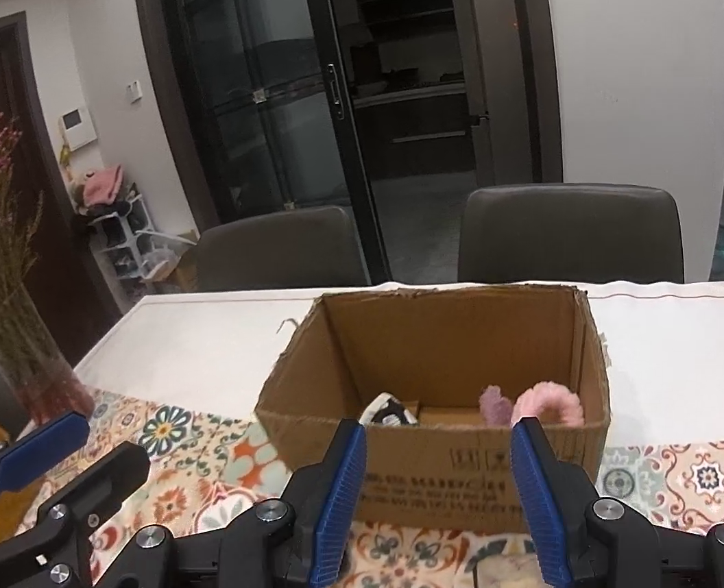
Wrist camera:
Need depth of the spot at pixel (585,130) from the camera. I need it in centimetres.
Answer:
Roughly 112.4 centimetres.
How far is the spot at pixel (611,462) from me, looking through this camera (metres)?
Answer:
Roughly 0.315 metres.
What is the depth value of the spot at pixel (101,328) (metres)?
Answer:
Roughly 1.957 metres.
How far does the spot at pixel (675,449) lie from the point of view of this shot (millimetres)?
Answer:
Roughly 297 millimetres.
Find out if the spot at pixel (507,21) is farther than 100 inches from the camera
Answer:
No.
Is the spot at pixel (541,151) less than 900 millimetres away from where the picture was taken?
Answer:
No.
